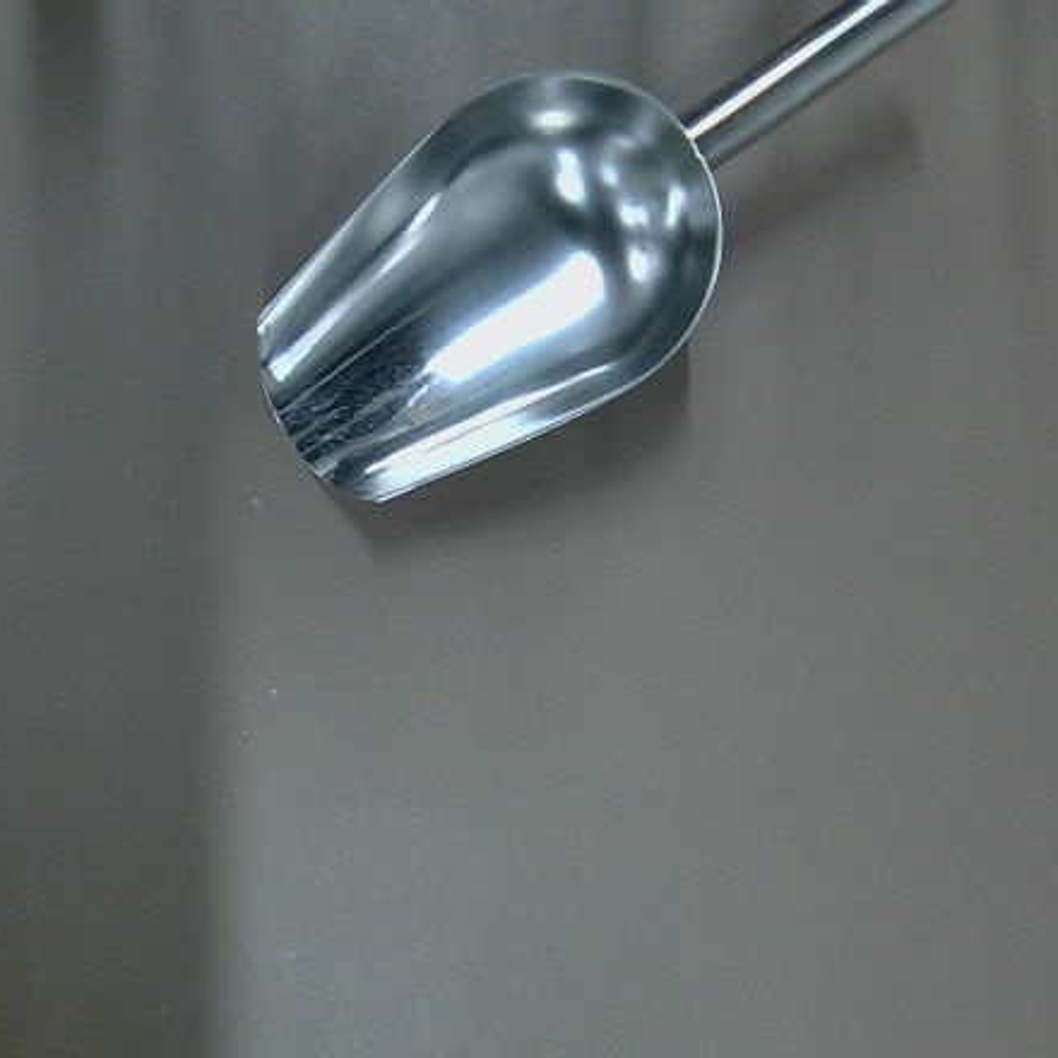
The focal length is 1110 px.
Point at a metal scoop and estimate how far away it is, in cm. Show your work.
Position in the image: (508, 277)
Opposite edges: (487, 92), (703, 307)
Apparent span = sqrt((703 - 487)**2 + (307 - 92)**2) = 305 px
Real span ~ 9.0 cm
Depth = focal length * real span / apparent span = 1110 * 9.0 / 305 = 32.8 cm
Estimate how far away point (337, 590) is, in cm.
36.7
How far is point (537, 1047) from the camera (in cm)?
36.8
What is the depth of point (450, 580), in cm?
36.7
